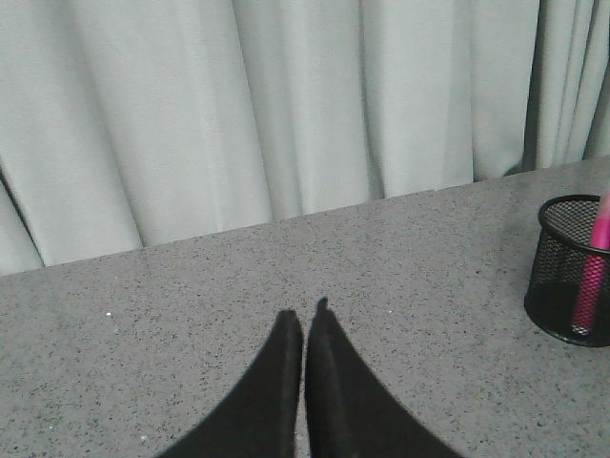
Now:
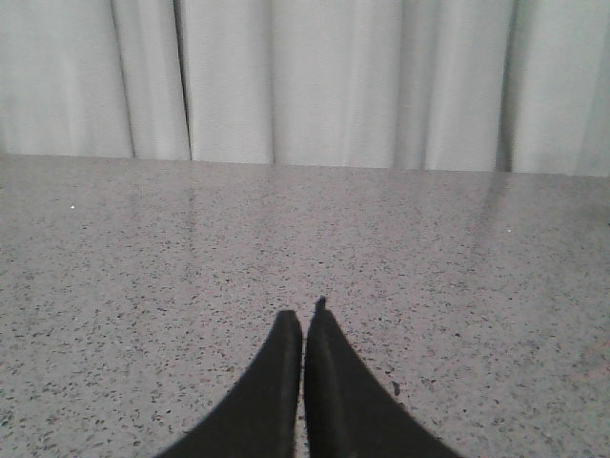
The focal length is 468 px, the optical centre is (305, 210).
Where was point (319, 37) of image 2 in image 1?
[159, 107]
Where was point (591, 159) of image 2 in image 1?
[454, 171]
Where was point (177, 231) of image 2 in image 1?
[41, 423]
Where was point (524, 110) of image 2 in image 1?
[387, 139]
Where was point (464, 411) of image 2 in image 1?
out of view
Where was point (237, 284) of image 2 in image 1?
out of view
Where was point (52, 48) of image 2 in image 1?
out of view
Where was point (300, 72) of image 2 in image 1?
[147, 145]
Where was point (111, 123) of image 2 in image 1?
out of view
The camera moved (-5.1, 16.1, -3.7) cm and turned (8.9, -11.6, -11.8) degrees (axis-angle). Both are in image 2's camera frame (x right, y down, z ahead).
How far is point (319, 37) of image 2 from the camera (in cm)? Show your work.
Match in image 1: (159, 107)
Lens distortion: small
Corrected for the turn = (159, 107) rotated by (-8.9, 11.6, 11.8) degrees = (275, 167)
Shift in y = 167 - 37 = 130 px
Pixels from centre = 167 - 210 = -43 px
Depth = (focal length * move down - pixels from centre * move ahead) / shift = (468 * 16.1 - (-43) * (-3.7)) / 130 = (7534.8 - 159.1) / 130 = 7375.7 / 130 = 56.7 cm
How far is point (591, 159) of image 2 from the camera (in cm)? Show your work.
Match in image 1: (454, 171)
Lens distortion: small
Corrected for the turn = (454, 171) rotated by (-8.9, 11.6, 11.8) degrees = (565, 288)
Shift in y = 288 - 159 = 129 px
Pixels from centre = 288 - 210 = 78 px
Depth = (focal length * move down - pixels from centre * move ahead) / shift = (468 * 16.1 - 78 * (-3.7)) / 129 = (7534.8 - (-288.6)) / 129 = 7823.4 / 129 = 60.6 cm
